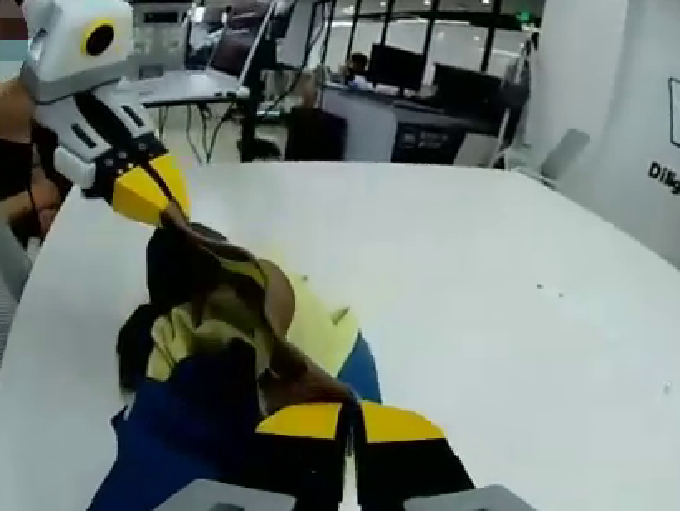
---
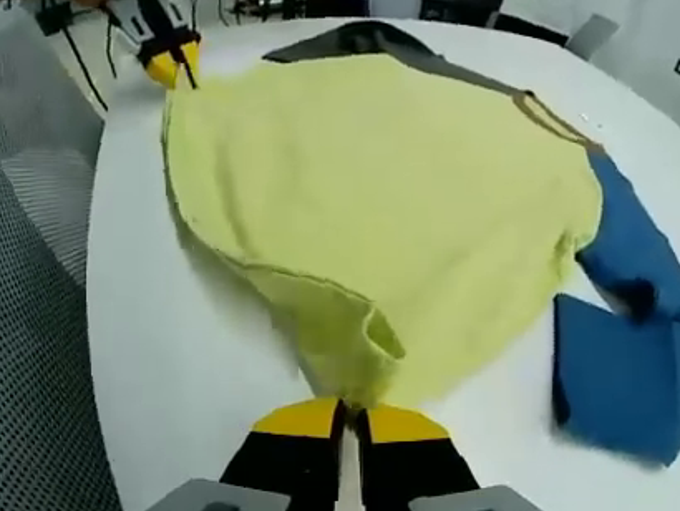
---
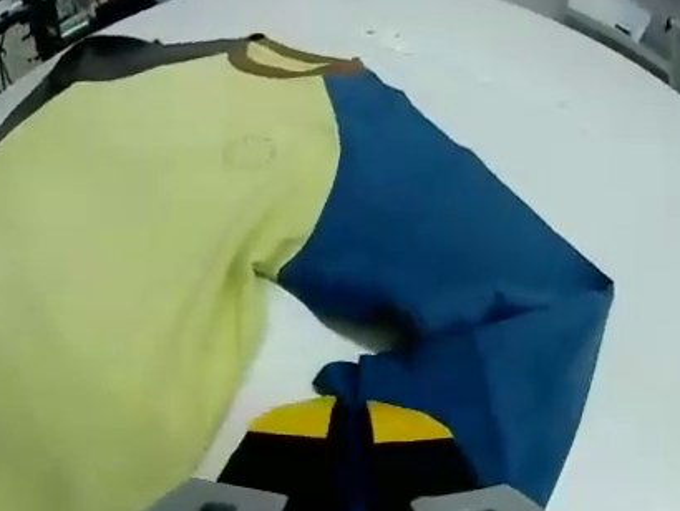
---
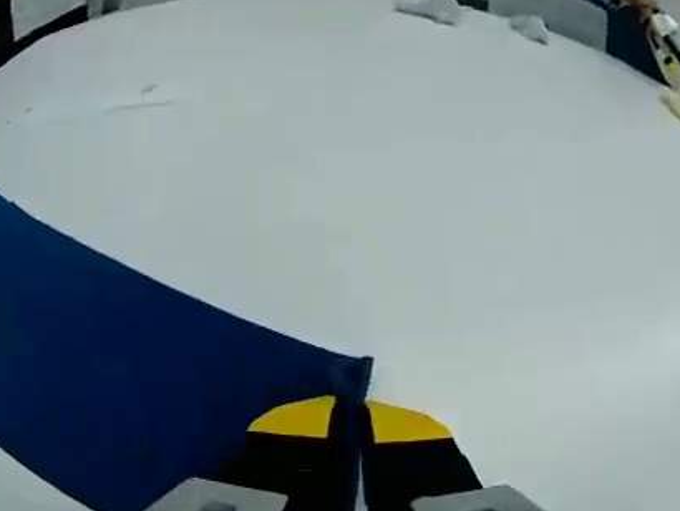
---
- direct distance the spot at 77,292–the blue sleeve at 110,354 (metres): 0.04
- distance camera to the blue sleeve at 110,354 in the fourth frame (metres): 0.13
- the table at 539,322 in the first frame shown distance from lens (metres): 0.34
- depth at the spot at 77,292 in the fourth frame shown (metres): 0.14
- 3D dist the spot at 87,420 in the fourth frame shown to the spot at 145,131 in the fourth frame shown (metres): 0.22
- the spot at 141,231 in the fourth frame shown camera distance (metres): 0.18
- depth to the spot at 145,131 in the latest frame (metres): 0.24
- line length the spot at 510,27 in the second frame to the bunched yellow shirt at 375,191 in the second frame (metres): 1.65
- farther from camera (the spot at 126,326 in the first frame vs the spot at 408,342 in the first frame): spot at 408,342 in the first frame
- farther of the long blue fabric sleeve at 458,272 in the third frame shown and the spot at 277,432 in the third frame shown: long blue fabric sleeve at 458,272 in the third frame shown
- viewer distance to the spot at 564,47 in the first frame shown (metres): 1.72
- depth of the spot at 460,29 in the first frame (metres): 3.22
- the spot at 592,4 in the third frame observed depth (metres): 1.04
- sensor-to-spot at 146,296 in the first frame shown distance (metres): 0.29
